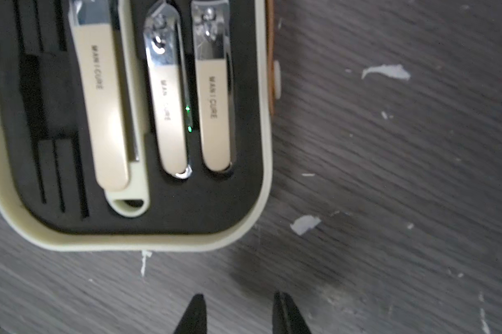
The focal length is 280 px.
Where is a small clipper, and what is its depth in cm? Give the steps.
Location: (209, 11)
Edges: (196, 85), (231, 84)
Span in pixels = √((231 − 196)² + (85 − 84)²) = 35 px
Real span ≈ 1.2 cm
Distance = focal length × real span ÷ span in pixels = 280 × 1.2 ÷ 35 = 9.6 cm
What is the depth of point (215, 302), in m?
0.12
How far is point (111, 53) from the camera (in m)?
0.09
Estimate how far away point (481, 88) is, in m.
0.09
